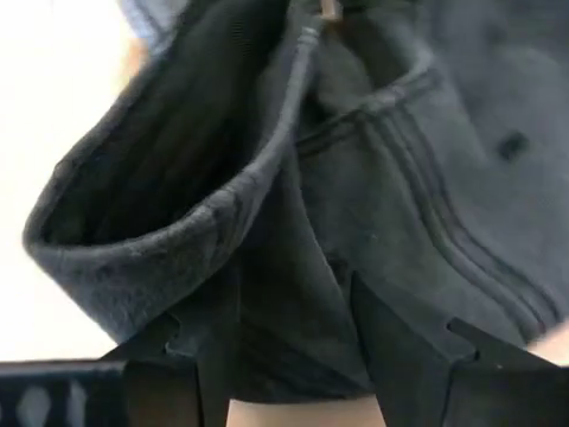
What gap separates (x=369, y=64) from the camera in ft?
0.46

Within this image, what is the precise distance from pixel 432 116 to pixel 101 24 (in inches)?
4.58

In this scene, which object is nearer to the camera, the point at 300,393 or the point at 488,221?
the point at 300,393

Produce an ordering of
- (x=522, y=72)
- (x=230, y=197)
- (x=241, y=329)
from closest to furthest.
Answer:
(x=230, y=197) < (x=241, y=329) < (x=522, y=72)

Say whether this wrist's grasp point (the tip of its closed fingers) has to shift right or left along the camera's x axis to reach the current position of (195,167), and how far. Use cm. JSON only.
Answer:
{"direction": "left", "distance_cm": 3.1}

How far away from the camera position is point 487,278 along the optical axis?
4.78 inches

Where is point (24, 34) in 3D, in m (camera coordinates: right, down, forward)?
(-0.086, -0.059, 0.122)

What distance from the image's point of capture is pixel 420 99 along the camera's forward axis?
0.13 m

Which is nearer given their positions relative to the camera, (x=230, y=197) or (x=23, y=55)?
(x=230, y=197)

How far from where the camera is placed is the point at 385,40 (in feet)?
0.46

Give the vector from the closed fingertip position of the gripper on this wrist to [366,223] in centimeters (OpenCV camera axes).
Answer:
(2.1, -1.7, 1.1)

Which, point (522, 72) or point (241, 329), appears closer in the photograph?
point (241, 329)

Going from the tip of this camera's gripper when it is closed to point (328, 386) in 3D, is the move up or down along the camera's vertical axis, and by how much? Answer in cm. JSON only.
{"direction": "down", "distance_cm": 2.7}

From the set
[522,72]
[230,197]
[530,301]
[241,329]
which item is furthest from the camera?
[522,72]

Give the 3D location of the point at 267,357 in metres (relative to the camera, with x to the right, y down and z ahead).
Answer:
(-0.005, 0.039, 0.104)

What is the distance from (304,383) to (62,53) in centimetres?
12.8

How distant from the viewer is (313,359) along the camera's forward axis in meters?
0.10

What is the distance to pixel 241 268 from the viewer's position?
10.6 centimetres

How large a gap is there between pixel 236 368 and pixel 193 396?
0.05 m

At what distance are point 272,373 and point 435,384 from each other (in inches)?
1.98

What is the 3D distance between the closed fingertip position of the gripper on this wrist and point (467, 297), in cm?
5.2

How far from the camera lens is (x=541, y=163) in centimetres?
13.9

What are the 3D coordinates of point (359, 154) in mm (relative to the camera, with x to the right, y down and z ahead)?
(24, -19, 124)

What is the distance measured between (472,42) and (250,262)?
0.385ft

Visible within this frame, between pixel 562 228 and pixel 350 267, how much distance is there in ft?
0.26

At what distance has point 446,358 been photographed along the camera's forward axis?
2.48 inches

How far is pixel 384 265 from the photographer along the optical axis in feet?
0.39
